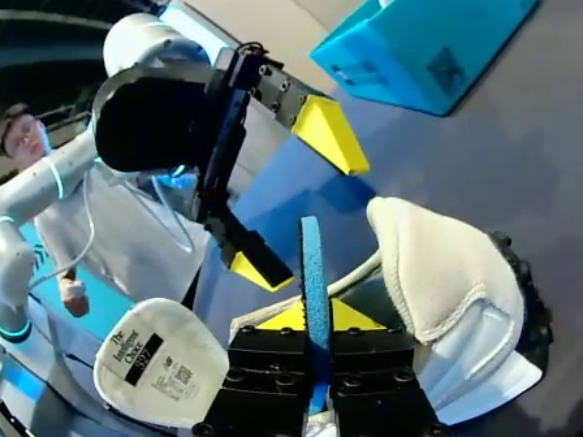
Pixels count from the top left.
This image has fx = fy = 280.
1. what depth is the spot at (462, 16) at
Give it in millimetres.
Seen from the camera, the spot at (462, 16) lies at a depth of 203 millimetres.
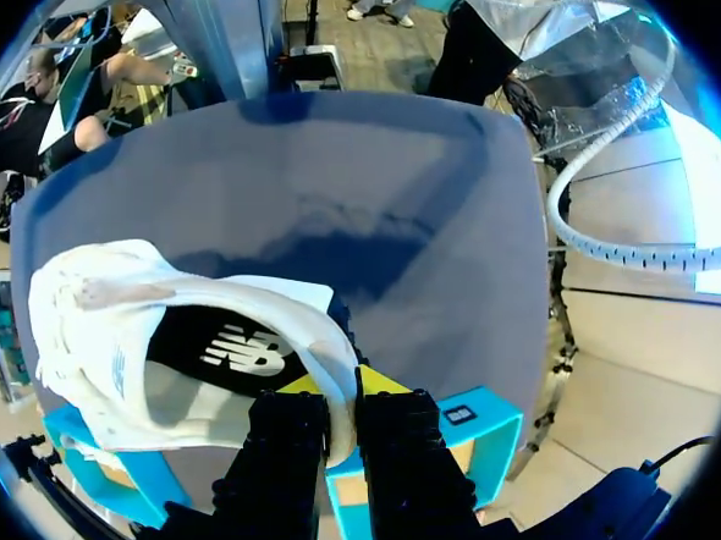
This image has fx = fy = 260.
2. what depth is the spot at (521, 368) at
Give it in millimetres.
Seen from the camera, the spot at (521, 368) lies at a depth of 527 millimetres.
